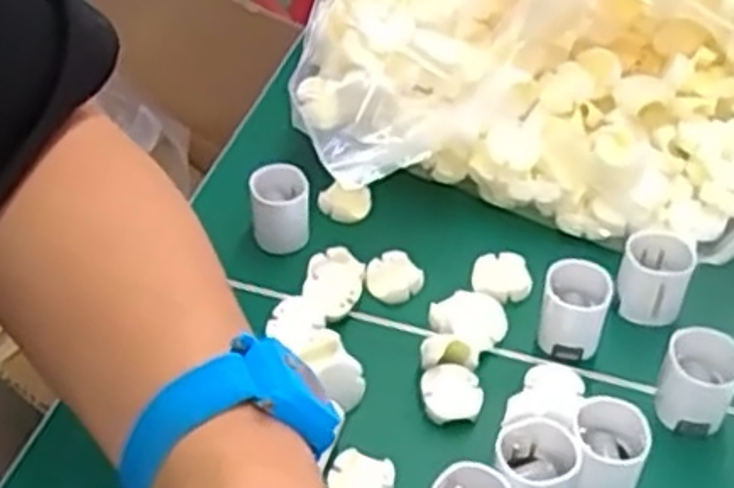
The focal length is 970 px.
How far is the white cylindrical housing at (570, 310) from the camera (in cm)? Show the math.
Opposite edges: (574, 258), (574, 362)
Physical span ≈ 4.7 cm
Span in pixels = 362 − 258 = 104 px
Depth = focal length × physical span / span in pixels = 970 × 4.7 / 104 = 43.8 cm
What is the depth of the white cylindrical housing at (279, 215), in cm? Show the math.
Opposite edges: (276, 163), (285, 256)
Physical span ≈ 4.7 cm
Span in pixels = √((285 − 276)² + (256 − 163)²) = 93 px
Depth = focal length × physical span / span in pixels = 970 × 4.7 / 93 = 49.0 cm
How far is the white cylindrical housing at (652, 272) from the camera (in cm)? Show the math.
Opposite edges: (657, 229), (657, 327)
Physical span ≈ 4.5 cm
Span in pixels = 327 − 229 = 98 px
Depth = focal length × physical span / span in pixels = 970 × 4.5 / 98 = 44.5 cm
